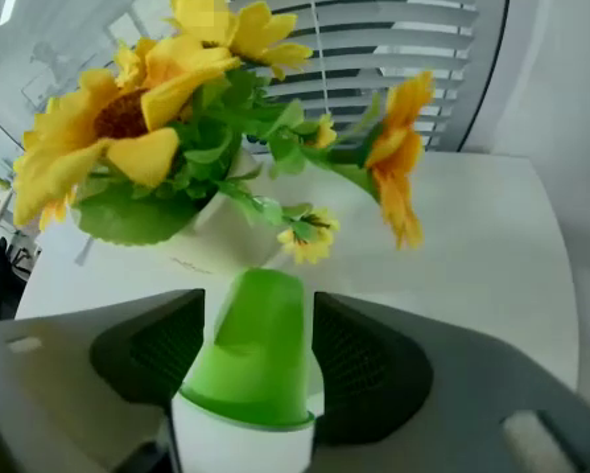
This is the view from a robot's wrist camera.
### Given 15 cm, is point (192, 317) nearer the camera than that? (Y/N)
Y

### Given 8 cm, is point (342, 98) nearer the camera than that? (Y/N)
N

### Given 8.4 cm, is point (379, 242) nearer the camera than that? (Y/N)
N

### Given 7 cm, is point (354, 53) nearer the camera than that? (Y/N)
N

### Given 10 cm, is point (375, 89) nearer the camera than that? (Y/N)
N

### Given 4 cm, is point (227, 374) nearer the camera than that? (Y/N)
N

